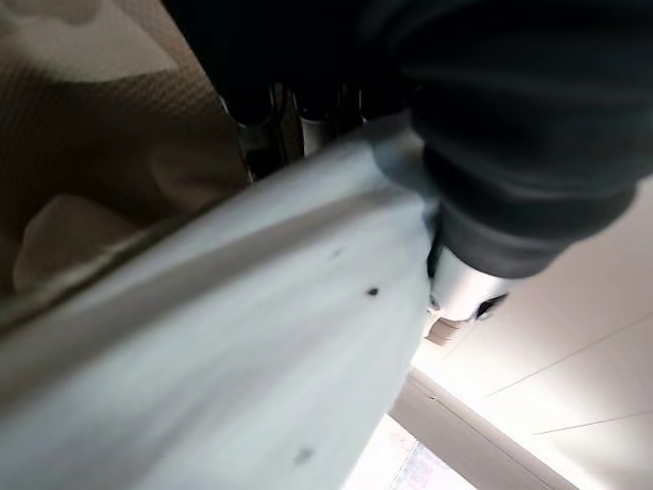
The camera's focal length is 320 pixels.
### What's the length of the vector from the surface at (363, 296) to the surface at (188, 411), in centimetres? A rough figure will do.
6cm.

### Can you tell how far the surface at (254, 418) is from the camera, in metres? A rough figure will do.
0.10m.

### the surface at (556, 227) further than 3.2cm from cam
Yep.

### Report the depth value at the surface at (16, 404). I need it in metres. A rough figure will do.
0.07m.

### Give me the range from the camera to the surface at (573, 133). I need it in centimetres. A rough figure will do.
6cm.

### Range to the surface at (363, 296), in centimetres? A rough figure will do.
11cm.

